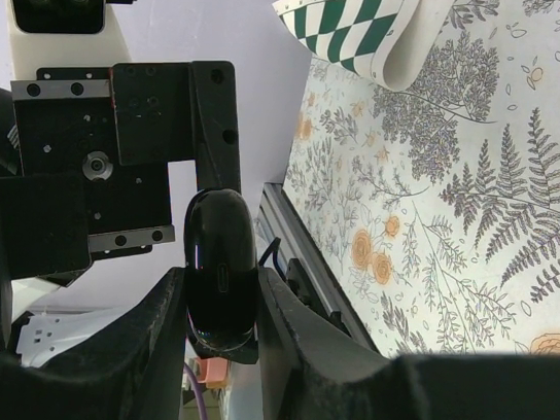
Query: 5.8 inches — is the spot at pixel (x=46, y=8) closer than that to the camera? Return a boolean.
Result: False
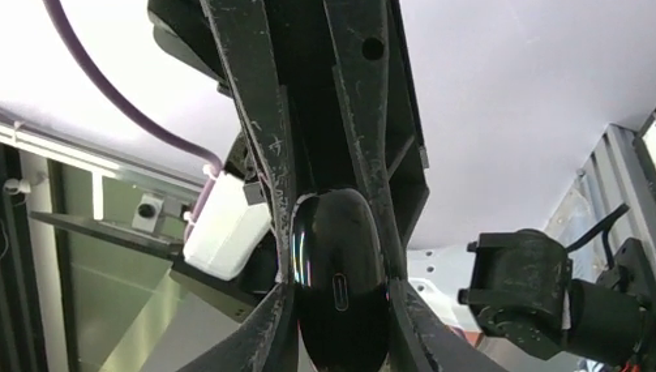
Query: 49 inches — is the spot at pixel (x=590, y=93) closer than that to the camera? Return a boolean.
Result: True
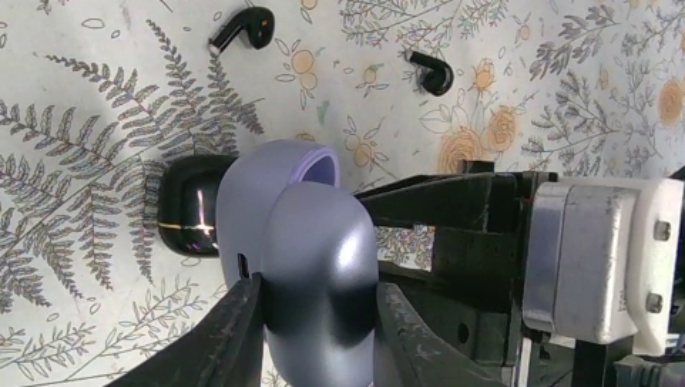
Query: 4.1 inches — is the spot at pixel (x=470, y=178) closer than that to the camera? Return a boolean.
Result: False
